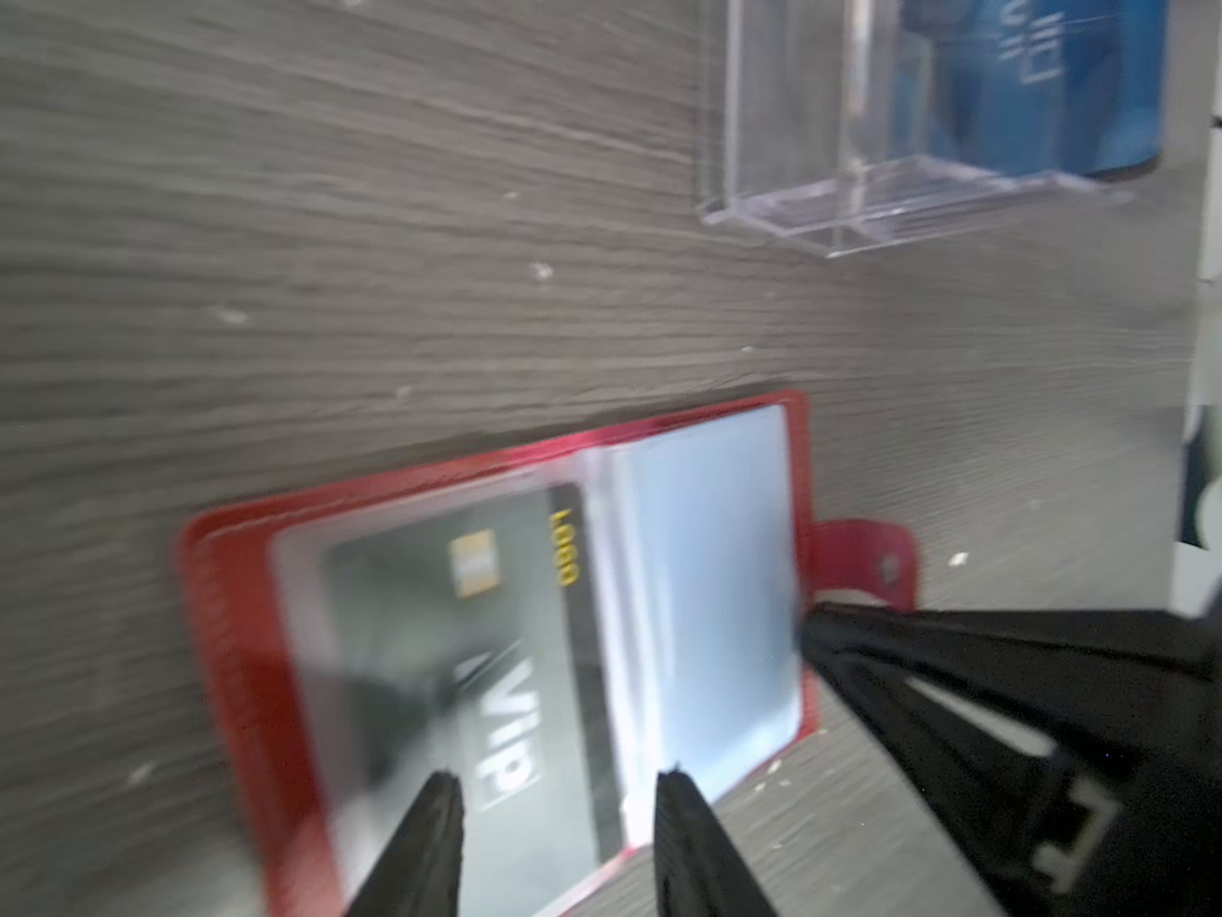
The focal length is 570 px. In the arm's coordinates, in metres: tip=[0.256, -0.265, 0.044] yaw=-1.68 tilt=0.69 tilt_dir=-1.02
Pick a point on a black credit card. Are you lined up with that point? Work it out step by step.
Black credit card: pixel (463, 601)
Going straight down, the gripper lands at: (467, 744)
Offset right in the image ~ -0.001 m
Offset up in the image ~ 0.029 m
Image right, in the arm's axes = (cos(yaw), sin(yaw)) = (cos(-1.68), sin(-1.68)) = (-0.109, -0.994)
Image up, in the arm's axes = (-sin(yaw), cos(yaw)) = (0.994, -0.109)
Move = offset right * image right + offset up * image up = -0.001 * (-0.109, -0.994) + 0.029 * (0.994, -0.109) = (0.029, -0.002) m
New position = tip + move = (0.256, -0.265) + (0.029, -0.002) = (0.285, -0.267) m
Distance to move = sqrt(0.029**2 + (-0.002)**2) = 0.029 m
Lined up (within 0.02 m)? 0.029 >= 0.02, so no
